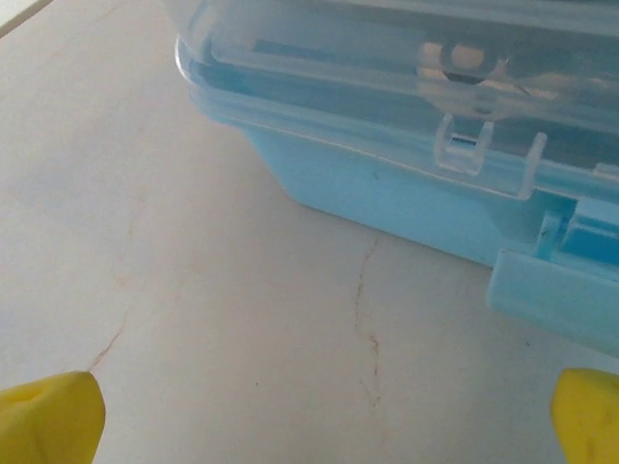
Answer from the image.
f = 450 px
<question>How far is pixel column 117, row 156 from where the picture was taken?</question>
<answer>239 millimeters</answer>
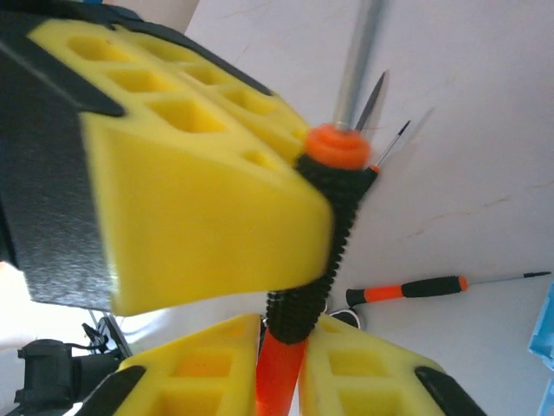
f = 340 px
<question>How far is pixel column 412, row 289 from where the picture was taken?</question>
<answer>265 millimeters</answer>
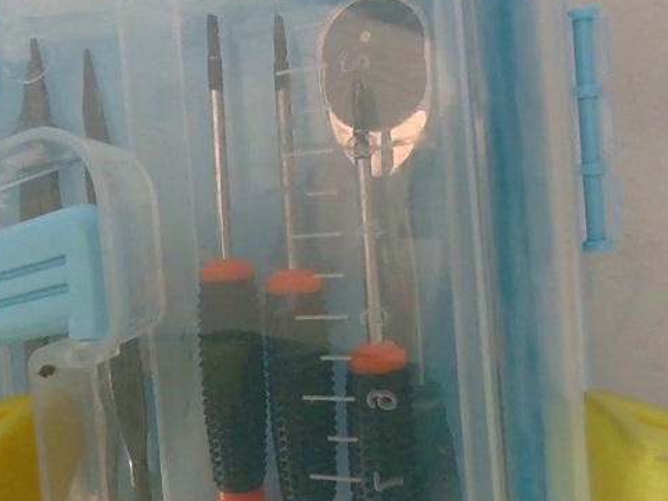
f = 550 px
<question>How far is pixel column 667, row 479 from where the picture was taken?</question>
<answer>71 millimeters</answer>
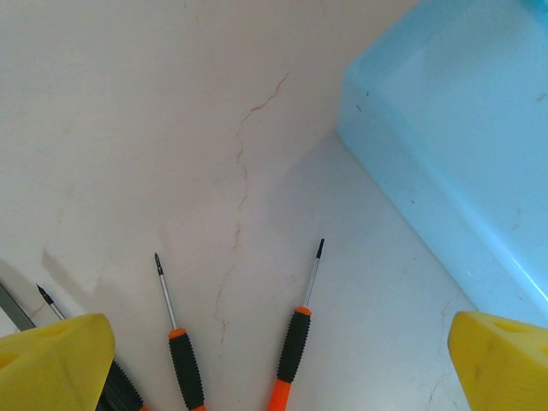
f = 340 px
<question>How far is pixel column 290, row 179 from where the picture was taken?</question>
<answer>251 millimeters</answer>
